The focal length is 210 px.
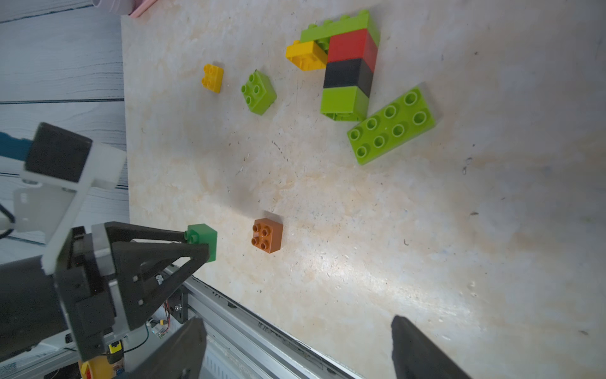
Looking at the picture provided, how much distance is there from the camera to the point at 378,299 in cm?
20.1

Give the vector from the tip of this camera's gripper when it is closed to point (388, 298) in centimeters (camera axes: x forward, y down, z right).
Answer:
(10.0, 3.3, 8.2)

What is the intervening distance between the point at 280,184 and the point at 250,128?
88mm

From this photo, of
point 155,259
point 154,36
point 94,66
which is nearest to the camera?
point 155,259

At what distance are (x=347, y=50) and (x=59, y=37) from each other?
71.2 centimetres

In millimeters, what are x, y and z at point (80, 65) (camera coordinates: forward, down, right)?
(516, -309, -532)

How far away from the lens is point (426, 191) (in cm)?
17.1

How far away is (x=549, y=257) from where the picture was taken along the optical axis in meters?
0.134

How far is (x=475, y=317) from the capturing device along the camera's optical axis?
159 mm

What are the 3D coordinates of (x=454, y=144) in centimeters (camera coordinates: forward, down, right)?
(15.8, -3.9, 11.6)

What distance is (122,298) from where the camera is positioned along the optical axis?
0.506 ft

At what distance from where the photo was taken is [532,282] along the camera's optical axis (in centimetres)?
13.9

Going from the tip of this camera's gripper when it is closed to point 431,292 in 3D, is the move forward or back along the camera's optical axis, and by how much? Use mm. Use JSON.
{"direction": "forward", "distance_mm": 79}

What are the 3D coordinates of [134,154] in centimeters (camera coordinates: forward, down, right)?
(52.9, -10.9, -41.1)

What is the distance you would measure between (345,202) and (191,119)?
1.013 ft

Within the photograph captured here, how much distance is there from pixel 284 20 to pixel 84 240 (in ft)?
0.901

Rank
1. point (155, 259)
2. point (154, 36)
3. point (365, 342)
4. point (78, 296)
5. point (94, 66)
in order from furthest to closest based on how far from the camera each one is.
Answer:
point (94, 66) → point (154, 36) → point (365, 342) → point (155, 259) → point (78, 296)

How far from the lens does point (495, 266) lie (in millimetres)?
150

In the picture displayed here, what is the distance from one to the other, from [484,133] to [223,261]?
34.5 centimetres

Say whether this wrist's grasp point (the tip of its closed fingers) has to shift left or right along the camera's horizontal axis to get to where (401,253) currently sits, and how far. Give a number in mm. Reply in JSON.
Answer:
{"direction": "right", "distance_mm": 89}

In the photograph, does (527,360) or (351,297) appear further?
(351,297)

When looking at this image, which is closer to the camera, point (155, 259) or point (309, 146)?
point (155, 259)

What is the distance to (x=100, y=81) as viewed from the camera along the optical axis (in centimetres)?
54.4

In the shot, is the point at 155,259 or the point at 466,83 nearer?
the point at 466,83

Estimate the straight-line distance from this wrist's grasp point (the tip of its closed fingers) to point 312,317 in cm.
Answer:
17.2

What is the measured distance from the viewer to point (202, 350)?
91 millimetres

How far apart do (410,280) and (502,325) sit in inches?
2.40
